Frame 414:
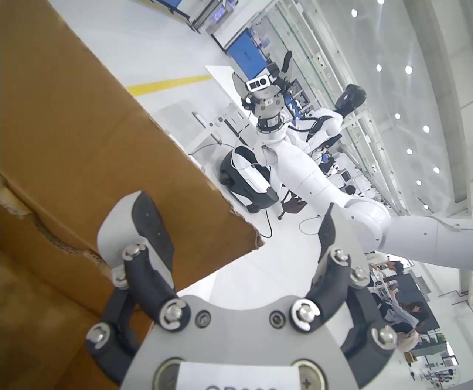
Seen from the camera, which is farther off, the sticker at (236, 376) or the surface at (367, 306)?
the surface at (367, 306)

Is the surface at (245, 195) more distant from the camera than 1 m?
yep

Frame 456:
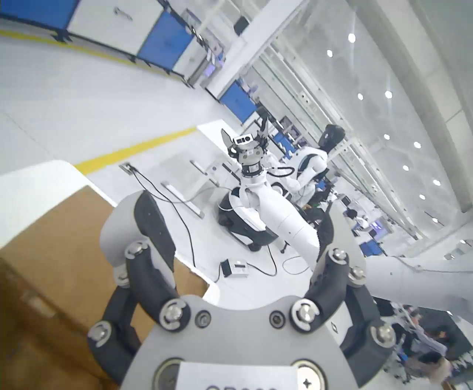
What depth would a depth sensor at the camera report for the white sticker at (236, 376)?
0.05 m

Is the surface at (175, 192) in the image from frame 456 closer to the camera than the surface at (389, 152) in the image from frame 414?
yep

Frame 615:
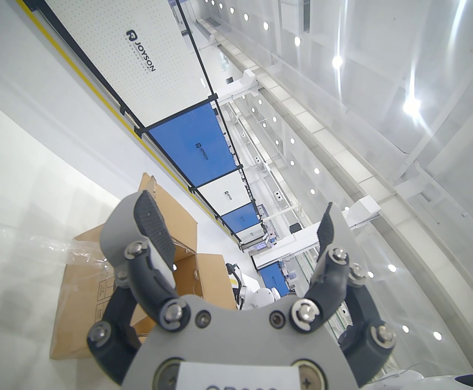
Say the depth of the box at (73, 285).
0.31 m

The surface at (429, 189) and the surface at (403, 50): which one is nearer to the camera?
the surface at (403, 50)

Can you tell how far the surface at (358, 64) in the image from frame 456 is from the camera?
5.51 m

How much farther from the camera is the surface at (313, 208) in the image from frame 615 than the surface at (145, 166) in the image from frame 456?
7.07 m

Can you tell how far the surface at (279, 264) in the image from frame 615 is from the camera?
7.09 m

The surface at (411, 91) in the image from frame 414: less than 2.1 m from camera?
nope

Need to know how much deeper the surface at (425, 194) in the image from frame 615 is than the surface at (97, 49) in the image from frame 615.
4.18 m

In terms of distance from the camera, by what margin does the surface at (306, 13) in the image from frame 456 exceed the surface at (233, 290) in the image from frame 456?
3.75 m

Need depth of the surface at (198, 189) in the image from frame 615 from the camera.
3.48 m

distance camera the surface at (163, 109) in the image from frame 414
1.65 m

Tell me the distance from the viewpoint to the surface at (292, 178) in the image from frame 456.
1.55 m

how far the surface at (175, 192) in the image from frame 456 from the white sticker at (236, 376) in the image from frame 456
1.67 m

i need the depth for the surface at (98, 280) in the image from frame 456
0.21 m

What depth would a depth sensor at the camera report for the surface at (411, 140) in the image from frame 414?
5.93 m

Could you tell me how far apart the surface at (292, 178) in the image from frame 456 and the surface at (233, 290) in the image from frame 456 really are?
1.04 m

